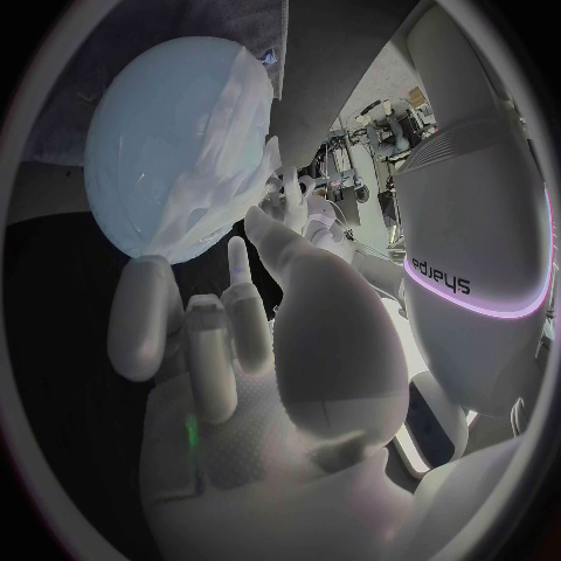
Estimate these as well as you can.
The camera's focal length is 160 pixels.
Which is nearer to the camera, would you say: point (353, 129) or point (281, 122)? Answer in JSON.
=> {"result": "point (281, 122)"}
Please tell me the depth of point (393, 250) as seen from the camera. [m] No need to be exact. Answer in JSON.
=> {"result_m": 2.7}
Compute the depth of point (382, 246) in camera coordinates. [m] No need to be exact. Answer in JSON.
=> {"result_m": 2.9}
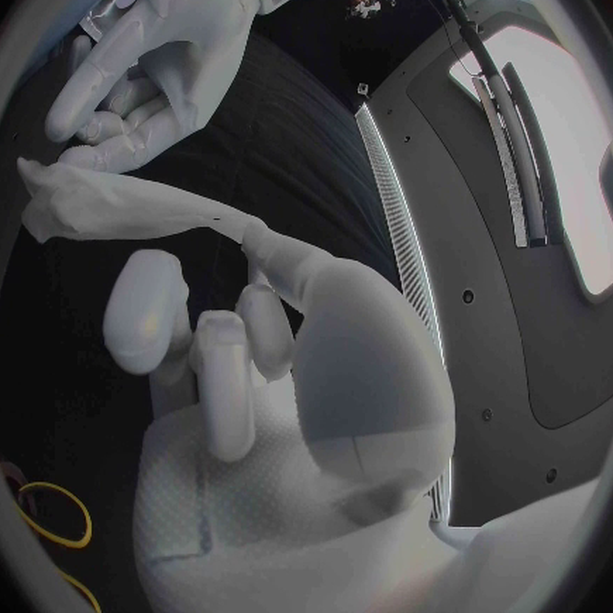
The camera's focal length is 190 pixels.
Which is nearer to the camera, would you say: point (441, 240) or point (205, 283)? Answer in JSON.
=> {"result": "point (205, 283)"}
Please tell me the depth of point (314, 155) as seen from the camera. [m] No need to be exact. Answer in JSON.
=> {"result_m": 1.0}
Compute the depth of point (464, 319) in camera coordinates. [m] No need to be exact. Answer in JSON.
=> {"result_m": 1.1}
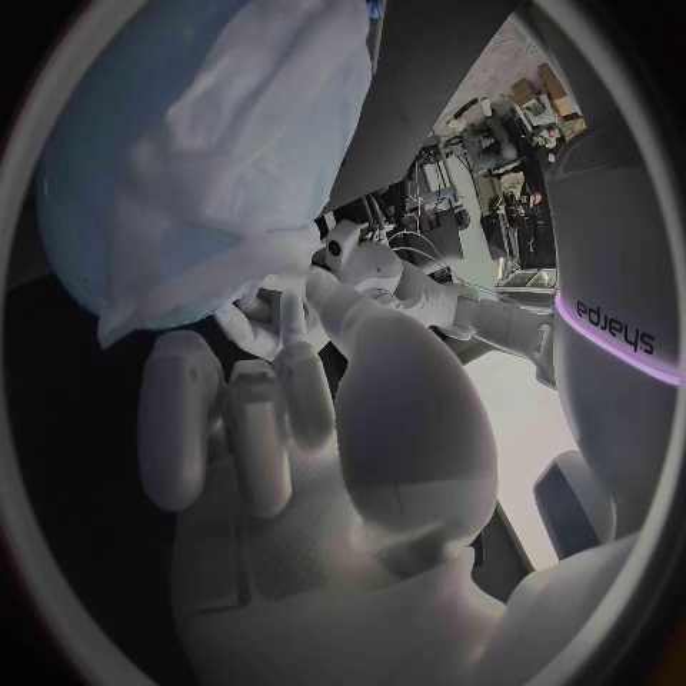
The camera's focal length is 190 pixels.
Which is nearer to the camera, would you say: point (478, 246) or point (438, 229)? Answer in JSON.
=> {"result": "point (438, 229)"}
Please tell me the depth of point (479, 253) as seen from the camera. [m] No need to be exact. Answer in JSON.
=> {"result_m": 2.5}
Compute the depth of point (418, 215) in camera coordinates. [m] No need to be exact. Answer in JSON.
=> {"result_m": 1.2}
